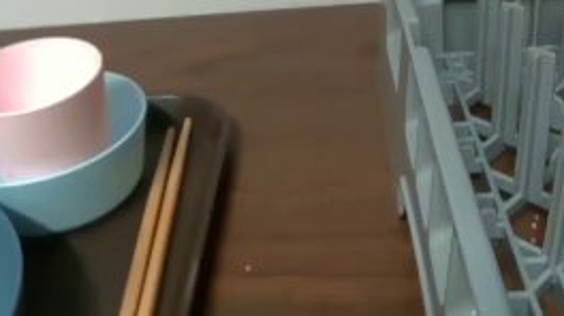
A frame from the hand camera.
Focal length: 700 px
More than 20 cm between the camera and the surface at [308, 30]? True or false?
True

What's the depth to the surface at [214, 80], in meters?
Approx. 0.522 m

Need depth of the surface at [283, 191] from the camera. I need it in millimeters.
Approx. 400 mm

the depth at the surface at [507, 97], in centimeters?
Approx. 43.0 cm

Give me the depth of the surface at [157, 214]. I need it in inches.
Approx. 15.1 in

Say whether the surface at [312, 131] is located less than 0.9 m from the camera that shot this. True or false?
True

